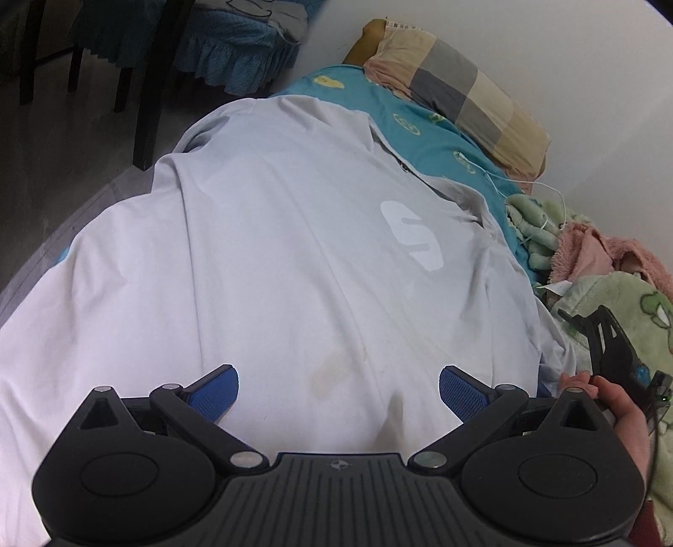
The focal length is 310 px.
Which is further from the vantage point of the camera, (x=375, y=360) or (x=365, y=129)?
(x=365, y=129)

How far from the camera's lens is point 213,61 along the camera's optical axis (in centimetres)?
66.0

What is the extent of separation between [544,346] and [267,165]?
405 mm

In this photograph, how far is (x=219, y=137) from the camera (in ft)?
0.885

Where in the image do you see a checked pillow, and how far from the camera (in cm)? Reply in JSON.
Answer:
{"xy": [458, 88], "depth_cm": 74.9}

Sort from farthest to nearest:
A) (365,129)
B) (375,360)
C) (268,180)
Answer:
(365,129) > (268,180) > (375,360)

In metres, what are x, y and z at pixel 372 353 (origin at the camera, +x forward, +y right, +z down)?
(0.207, 0.022, 0.039)

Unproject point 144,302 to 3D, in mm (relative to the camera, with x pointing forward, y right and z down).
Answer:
(160, -116, 5)

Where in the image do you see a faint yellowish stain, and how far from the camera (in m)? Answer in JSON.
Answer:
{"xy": [332, 370], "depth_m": 0.186}

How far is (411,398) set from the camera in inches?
8.11

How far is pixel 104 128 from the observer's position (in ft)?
2.208

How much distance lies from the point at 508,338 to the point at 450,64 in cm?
88.7

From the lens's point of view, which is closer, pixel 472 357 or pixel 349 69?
pixel 472 357

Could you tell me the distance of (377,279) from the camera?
26.1cm

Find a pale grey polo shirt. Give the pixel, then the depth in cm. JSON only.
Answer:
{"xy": [274, 252], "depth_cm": 21.3}

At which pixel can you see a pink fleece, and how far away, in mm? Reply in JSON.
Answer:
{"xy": [597, 248], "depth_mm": 496}

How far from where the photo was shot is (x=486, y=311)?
32.2 centimetres

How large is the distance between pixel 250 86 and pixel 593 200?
1.400m

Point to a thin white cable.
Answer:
[525, 180]

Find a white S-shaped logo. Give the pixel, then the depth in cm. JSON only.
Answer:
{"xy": [412, 234], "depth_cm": 32.2}

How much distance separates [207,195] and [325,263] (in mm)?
105

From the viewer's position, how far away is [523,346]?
32.4cm

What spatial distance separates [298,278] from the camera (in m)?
0.210
